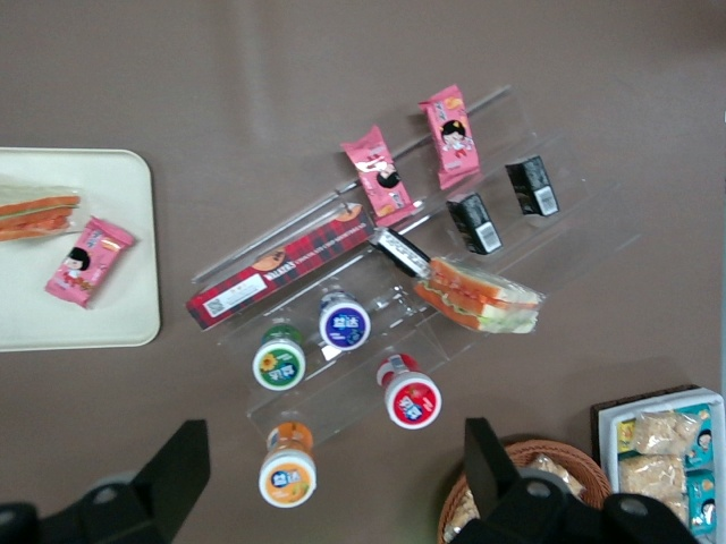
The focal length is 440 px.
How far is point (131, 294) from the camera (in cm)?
60.0
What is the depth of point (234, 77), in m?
0.584
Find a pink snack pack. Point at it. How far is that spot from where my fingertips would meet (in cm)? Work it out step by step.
Where the fingertips would meet: at (340, 422), depth ≈ 15.5 cm
Pink snack pack: at (102, 243), depth ≈ 55.7 cm
Ahead = object depth - fingertip depth = 55.7 - 15.5 = 40.2 cm
Right of the fingertips ≈ -33.1 cm
Down from the fingertips ≈ -9.1 cm
Total distance = sqrt(ahead^2 + right^2 + down^2) = sqrt(40.2^2 + (-33.1)^2 + (-9.1)^2) = 52.9 cm
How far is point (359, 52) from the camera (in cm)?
60.3
